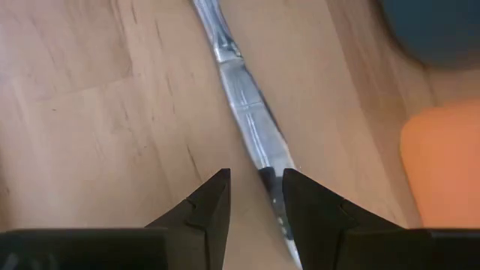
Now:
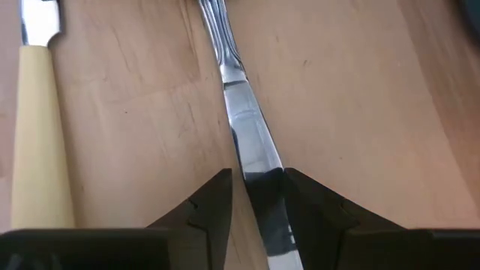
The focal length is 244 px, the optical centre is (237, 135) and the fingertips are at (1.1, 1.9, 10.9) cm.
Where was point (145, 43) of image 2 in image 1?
[73, 39]
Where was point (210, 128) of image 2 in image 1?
[144, 124]
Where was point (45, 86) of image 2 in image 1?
out of view
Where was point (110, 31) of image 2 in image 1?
[31, 23]
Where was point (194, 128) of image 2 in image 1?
[128, 125]
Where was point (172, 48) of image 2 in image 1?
[101, 43]
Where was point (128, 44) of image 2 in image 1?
[55, 40]
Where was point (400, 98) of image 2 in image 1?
[328, 92]
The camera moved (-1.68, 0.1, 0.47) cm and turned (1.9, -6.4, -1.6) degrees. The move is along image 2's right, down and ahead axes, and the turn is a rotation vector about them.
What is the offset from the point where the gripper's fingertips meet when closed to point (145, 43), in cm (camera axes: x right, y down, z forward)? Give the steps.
Same point in image 1: (73, 39)
Lens distortion: small
Without the rotation = (73, 39) rotated by (-1.9, 6.4, 1.6) degrees = (114, 50)
Shift in x = 114 - 145 = -31 px
Pixels from centre = 114 - 237 = -123 px
Depth = (focal length × move right - pixels from centre × move ahead) / shift = (244 × (-1.68) - (-123) × 0.47) / (-31) = (-409.92 - (-57.81)) / (-31) = -352.11 / (-31) = 11.4 cm
Right of the camera = (x - centre x) × depth / focal length = (145 - 237) × 11.4 / 244 = -4.3 cm
Down from the camera = (y - centre y) × depth / focal length = (43 - 135) × 11.4 / 244 = -4.3 cm
Offset = (right, down, depth) - fingertips = (-4.3, -4.3, 11.4) - (1.1, 1.9, 10.9) = (-5.4, -6.2, 0.5) cm
Is that point where the fingertips would close? no
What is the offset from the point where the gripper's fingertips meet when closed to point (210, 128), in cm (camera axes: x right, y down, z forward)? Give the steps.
Same point in image 1: (144, 124)
Lens distortion: small
Without the rotation = (144, 124) rotated by (-1.9, 6.4, 1.6) degrees = (174, 130)
Shift in x = 174 - 210 = -36 px
Pixels from centre = 174 - 237 = -63 px
Depth = (focal length × move right - pixels from centre × move ahead) / shift = (244 × (-1.68) - (-63) × 0.47) / (-36) = (-409.92 - (-29.61)) / (-36) = -380.31 / (-36) = 10.6 cm
Right of the camera = (x - centre x) × depth / focal length = (210 - 237) × 10.6 / 244 = -1.2 cm
Down from the camera = (y - centre y) × depth / focal length = (128 - 135) × 10.6 / 244 = -0.3 cm
Offset = (right, down, depth) - fingertips = (-1.2, -0.3, 10.6) - (1.1, 1.9, 10.9) = (-2.3, -2.2, -0.3) cm
Is that point where the fingertips would close? no
